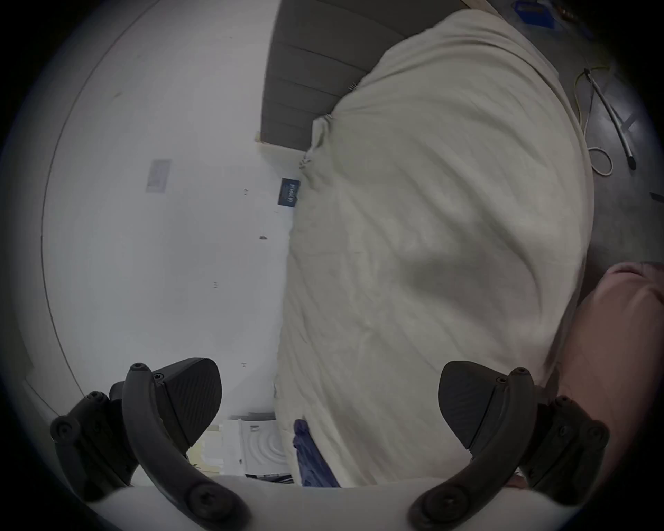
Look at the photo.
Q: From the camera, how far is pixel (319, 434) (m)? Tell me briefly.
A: From where the picture was taken, pixel (319, 434) is about 0.428 m away.
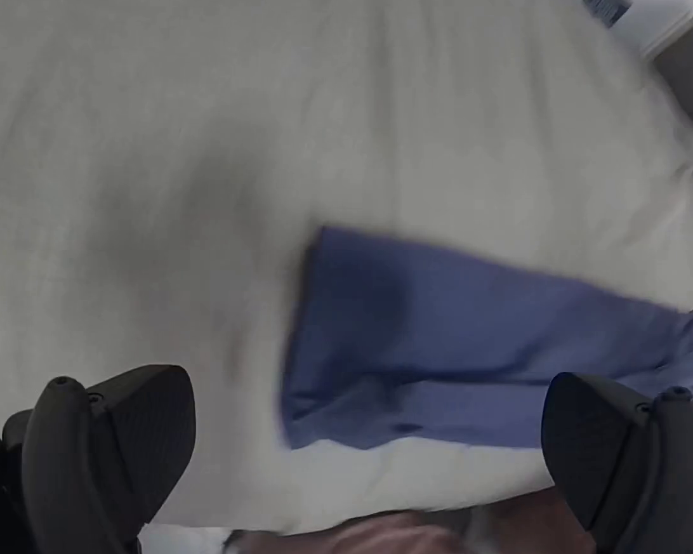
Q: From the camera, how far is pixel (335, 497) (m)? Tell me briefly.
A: From where the picture was taken, pixel (335, 497) is about 0.226 m away.
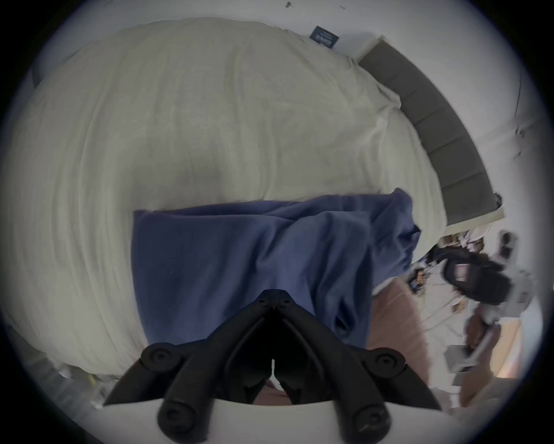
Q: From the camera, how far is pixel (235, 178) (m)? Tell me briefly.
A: From where the picture was taken, pixel (235, 178) is about 0.174 m away.
